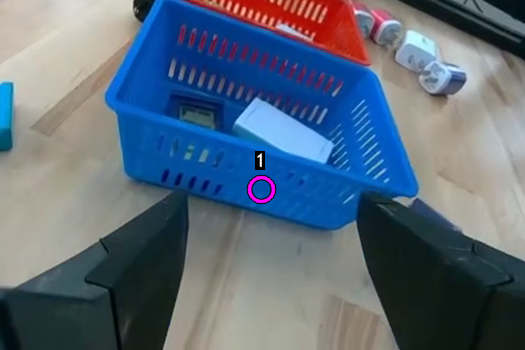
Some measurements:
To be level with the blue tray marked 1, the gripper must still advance 0.076 m.
